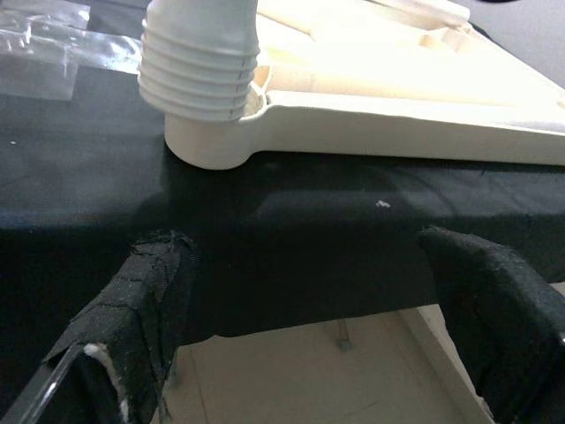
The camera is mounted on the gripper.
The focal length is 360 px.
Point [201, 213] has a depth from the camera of 182 millimeters.
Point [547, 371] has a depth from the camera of 62 millimeters.
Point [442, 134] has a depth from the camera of 265 millimeters.
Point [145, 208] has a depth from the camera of 172 millimeters.
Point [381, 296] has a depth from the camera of 268 millimeters.
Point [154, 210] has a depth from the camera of 173 millimeters.
